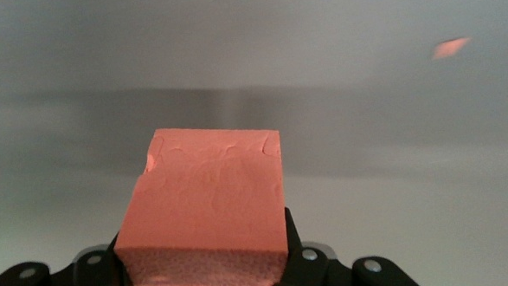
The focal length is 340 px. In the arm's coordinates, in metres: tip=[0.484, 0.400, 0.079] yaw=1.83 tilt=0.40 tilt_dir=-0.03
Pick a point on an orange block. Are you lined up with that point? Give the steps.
Orange block: pixel (205, 203)
Where the gripper would land: (230, 128)
Error right in the image ≈ 0.003 m
Error up in the image ≈ 0.033 m, ignoring height (the point only appears below the landing spot because of the viewpoint)
Image right, in the arm's axes = (cos(yaw), sin(yaw)) = (cos(1.83), sin(1.83)) = (-0.256, 0.967)
Image up, in the arm's axes = (-sin(yaw), cos(yaw)) = (-0.967, -0.256)
Move = error right · image right + error up · image up = 0.003 · (-0.256, 0.967) + 0.033 · (-0.967, -0.256) = (-0.033, -0.006) m
New position = tip + move = (0.484, 0.400) + (-0.033, -0.006) = (0.451, 0.394) m
Distance to move = √((-0.033)² + (-0.006)²) = 0.034 m
Lined up (within 0.02 m)? 0.034 ≥ 0.02, so no
